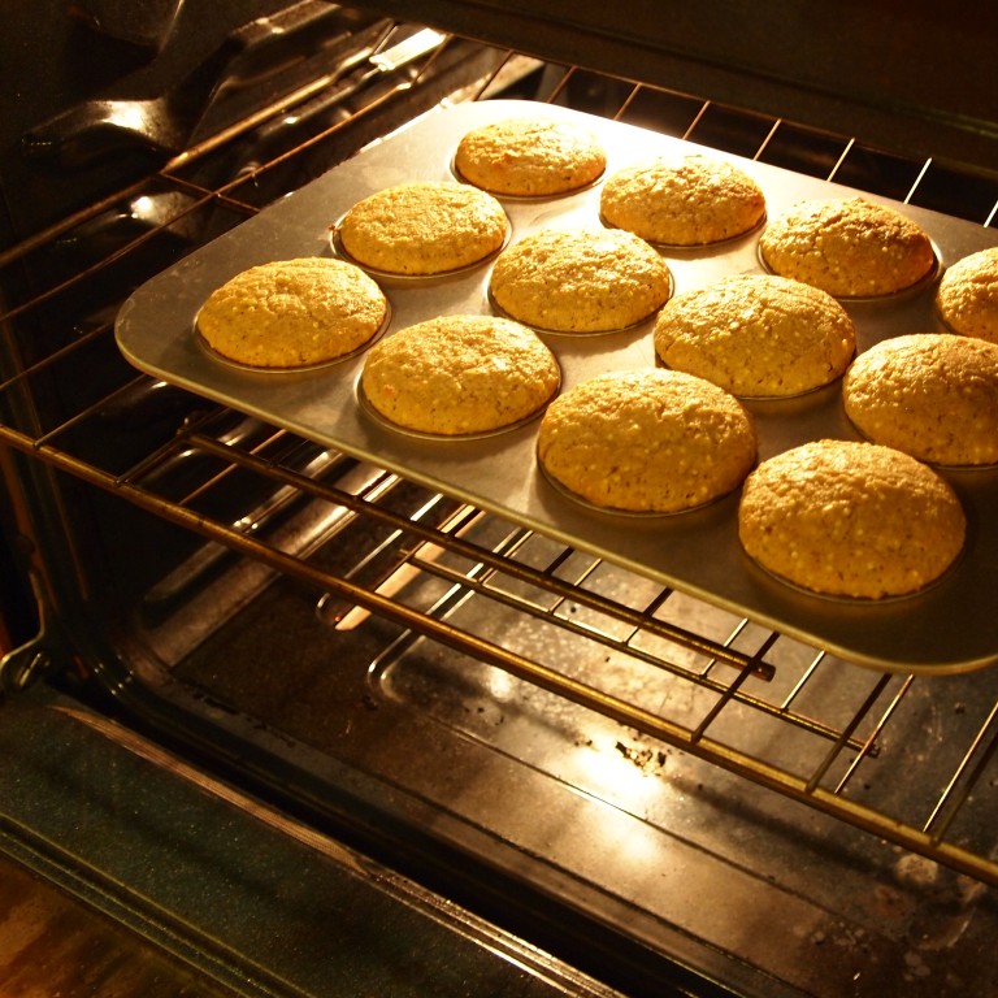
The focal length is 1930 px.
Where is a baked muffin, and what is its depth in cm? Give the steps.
Position in the image: (850, 520)
Edge pixels: (741, 504), (964, 534)
Size in the image = √((964 - 741)² + (534 - 504)²) = 225 px
True size ≈ 7.3 cm
Depth = focal length × true size / size in the image = 1930 × 7.3 / 225 = 62.6 cm
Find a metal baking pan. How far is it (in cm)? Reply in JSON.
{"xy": [707, 549], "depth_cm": 63.7}
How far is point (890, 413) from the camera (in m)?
0.670
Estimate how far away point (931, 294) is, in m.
0.741
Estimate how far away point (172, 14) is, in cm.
71.7
